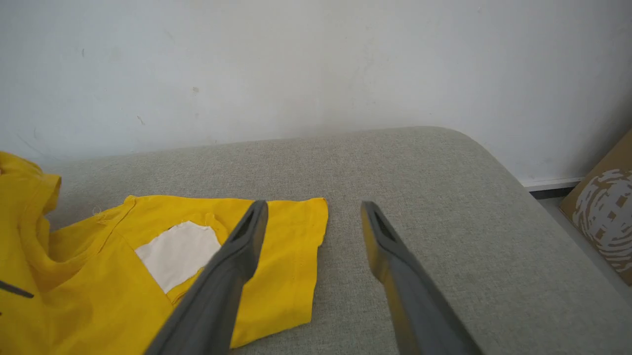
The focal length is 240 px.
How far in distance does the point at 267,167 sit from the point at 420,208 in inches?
7.18

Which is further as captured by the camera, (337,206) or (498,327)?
(337,206)

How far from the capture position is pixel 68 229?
23.6 centimetres

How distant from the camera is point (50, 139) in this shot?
454 mm

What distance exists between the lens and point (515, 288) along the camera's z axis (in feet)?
0.616

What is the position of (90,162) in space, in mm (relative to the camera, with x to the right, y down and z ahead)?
(-327, -19, 347)

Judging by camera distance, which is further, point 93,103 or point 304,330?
point 93,103

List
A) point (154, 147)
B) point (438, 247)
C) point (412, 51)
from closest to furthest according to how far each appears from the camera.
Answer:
point (438, 247), point (412, 51), point (154, 147)

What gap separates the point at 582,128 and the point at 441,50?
0.427 metres

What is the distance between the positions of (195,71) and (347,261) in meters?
0.369

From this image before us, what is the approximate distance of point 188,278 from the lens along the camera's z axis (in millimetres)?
190

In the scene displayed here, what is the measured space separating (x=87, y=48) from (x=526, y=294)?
604mm

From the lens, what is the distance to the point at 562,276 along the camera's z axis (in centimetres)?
19.6

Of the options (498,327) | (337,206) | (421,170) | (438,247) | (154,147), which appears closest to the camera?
(498,327)

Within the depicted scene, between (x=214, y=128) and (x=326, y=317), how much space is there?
1.299ft

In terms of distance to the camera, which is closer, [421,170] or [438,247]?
[438,247]

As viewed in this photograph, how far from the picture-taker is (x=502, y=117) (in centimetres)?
47.7

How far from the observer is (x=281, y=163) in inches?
12.34

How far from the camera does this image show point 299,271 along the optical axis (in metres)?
0.186

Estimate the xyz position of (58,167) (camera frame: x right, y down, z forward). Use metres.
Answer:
(-0.380, -0.013, 0.348)

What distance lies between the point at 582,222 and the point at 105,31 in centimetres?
105.9

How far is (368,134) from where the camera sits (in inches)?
14.59

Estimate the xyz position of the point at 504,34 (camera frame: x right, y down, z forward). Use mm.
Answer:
(299, -222, 366)
